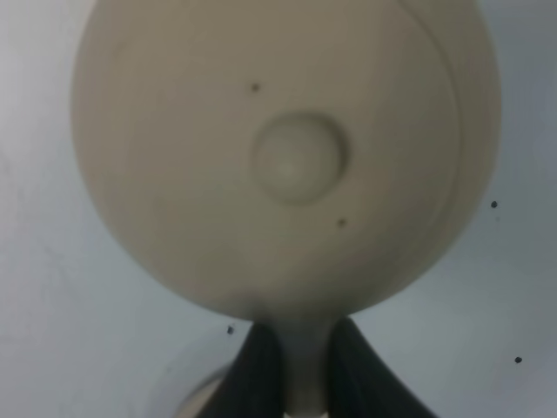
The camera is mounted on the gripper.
Of point column 521, row 231 and point column 54, row 187, which sits deeper in the scene?
point column 521, row 231
Of point column 264, row 373 and point column 480, row 192, which sits deeper in the scene?
point column 480, row 192
Of point column 413, row 318 and point column 243, row 26, which sits deeper in the scene?
point column 413, row 318
Estimate the distance between the camera and point column 506, row 210. Measure in cm. A rough figure will do.
25
Tell me how far it is between point column 480, row 192 and point column 413, row 318. Measure in cm. A rough figure will do.
7
How far from point column 243, row 26 is point column 506, row 210 (cm)? A rough figure will do.
16
